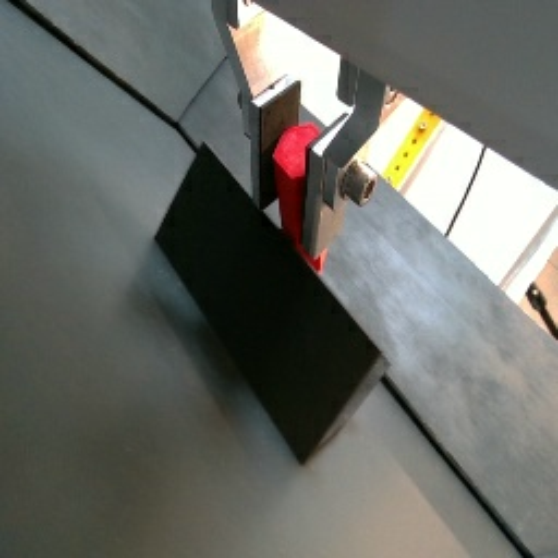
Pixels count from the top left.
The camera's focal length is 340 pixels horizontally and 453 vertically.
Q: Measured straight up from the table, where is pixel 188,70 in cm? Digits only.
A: 6.2
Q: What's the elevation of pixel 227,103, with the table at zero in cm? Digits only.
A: 7.0
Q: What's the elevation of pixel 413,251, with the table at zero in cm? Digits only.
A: 10.4
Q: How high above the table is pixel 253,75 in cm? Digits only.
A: 7.8
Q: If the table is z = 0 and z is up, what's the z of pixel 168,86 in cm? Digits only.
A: 3.3
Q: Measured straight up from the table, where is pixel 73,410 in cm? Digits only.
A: 0.0
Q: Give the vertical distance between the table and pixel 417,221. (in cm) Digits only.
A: 13.3
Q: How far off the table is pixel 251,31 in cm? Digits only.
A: 8.5
